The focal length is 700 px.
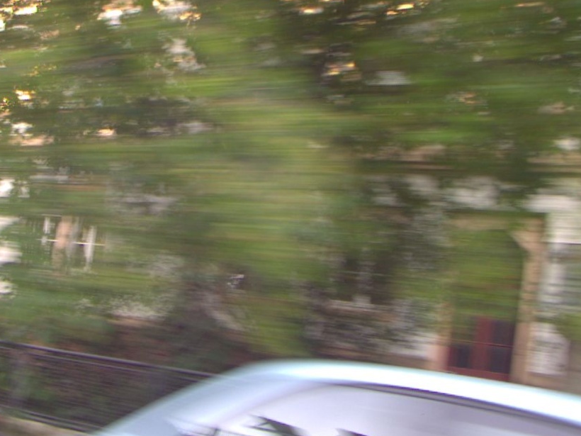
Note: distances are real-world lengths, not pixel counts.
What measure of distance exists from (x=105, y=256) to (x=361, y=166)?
2.24 metres

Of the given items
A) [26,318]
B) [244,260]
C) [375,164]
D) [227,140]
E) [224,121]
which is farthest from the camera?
[375,164]

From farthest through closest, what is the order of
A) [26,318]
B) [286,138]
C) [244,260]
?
[286,138]
[26,318]
[244,260]

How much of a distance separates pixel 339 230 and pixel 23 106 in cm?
216

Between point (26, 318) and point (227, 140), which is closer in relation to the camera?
point (26, 318)

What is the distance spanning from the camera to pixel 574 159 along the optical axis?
4380mm

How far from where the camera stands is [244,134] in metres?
2.95

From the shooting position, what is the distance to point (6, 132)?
3.16 m

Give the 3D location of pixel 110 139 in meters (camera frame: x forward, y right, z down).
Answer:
(4.17, -1.08, -0.46)

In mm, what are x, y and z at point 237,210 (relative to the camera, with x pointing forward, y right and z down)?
(2789, -213, -32)

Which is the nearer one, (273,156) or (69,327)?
(69,327)

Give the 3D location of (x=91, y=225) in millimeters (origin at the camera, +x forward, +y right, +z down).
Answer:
(3107, -901, 22)

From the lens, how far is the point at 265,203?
9.46ft

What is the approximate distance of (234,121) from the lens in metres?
3.13

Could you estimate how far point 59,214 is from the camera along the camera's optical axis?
3220 millimetres

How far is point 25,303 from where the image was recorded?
9.51ft

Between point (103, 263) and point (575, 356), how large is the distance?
4.74 metres

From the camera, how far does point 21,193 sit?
10.3 feet

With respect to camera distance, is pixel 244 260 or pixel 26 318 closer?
pixel 244 260

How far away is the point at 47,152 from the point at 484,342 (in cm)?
1069

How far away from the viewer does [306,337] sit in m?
7.63

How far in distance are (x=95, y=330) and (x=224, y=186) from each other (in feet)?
2.62

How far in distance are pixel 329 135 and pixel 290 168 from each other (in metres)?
0.52
